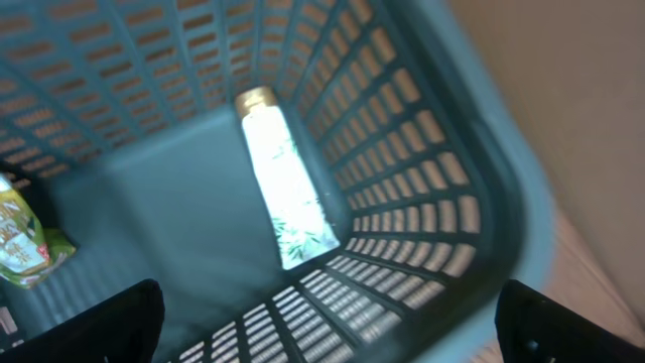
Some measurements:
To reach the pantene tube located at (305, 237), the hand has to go left.
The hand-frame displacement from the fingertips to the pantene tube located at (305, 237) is 2.1 cm left, 15.5 cm down and 24.7 cm forward.
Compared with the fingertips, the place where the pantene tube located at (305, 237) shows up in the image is higher.
